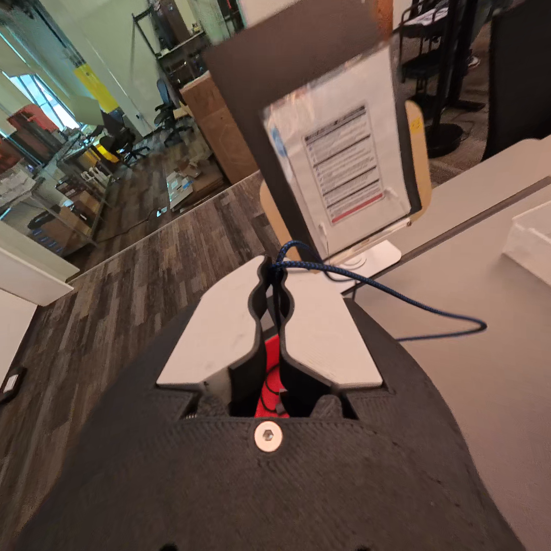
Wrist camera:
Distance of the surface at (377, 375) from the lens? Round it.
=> Approximately 7 cm.
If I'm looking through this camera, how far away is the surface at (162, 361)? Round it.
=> Approximately 7 cm.
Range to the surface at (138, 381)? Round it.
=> Approximately 6 cm.
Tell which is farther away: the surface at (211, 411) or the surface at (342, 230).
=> The surface at (342, 230).
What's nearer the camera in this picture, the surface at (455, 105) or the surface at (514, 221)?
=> The surface at (514, 221).
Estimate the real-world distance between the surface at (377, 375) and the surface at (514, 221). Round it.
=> Approximately 62 cm.
